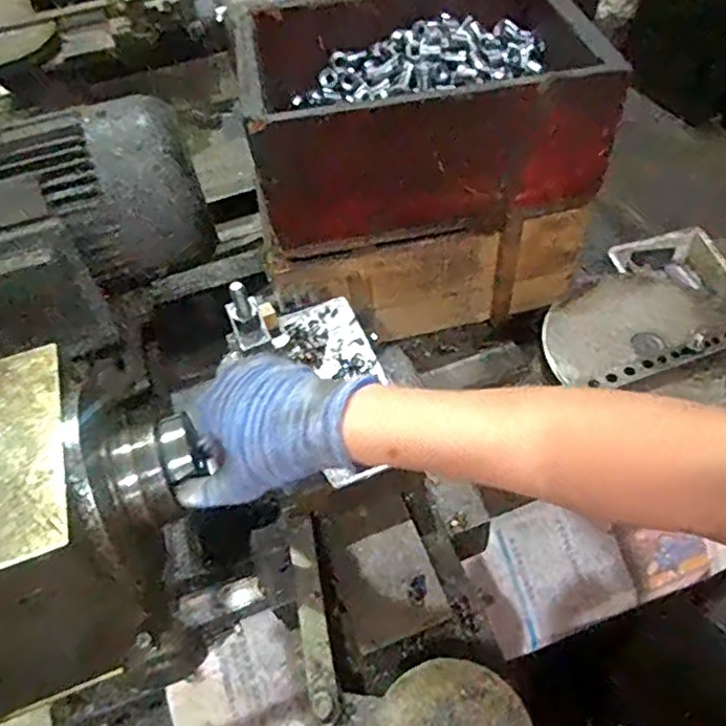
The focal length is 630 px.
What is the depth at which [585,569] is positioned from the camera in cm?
59.2

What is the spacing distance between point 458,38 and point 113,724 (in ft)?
2.432

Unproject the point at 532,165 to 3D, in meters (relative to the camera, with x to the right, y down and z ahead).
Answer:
(0.166, -0.194, 0.605)

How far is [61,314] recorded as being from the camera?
0.597 m

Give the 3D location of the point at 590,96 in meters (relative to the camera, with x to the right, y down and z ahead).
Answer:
(0.211, -0.247, 0.572)

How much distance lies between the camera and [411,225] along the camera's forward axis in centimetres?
65.0

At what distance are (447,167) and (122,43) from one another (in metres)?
0.821

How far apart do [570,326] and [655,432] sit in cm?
30.0

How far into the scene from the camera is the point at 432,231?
0.659 metres

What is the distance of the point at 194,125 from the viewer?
3.804 ft

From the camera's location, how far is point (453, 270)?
2.304ft

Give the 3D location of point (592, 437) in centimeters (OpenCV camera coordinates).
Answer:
(11.8, 3.8, 32.2)

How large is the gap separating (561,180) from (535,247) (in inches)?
3.51

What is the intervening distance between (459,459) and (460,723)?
17.0 cm

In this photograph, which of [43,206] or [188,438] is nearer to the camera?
[188,438]

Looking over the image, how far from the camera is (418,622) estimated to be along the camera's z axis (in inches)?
17.32

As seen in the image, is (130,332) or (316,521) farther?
(130,332)

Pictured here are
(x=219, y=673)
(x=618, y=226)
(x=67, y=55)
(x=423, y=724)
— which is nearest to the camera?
(x=423, y=724)

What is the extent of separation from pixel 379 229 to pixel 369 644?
1.288ft

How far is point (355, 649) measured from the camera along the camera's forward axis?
442 mm

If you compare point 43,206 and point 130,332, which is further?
point 130,332

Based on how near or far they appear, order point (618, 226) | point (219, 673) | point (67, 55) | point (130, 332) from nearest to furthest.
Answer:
1. point (219, 673)
2. point (130, 332)
3. point (618, 226)
4. point (67, 55)

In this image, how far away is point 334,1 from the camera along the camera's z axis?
2.211ft
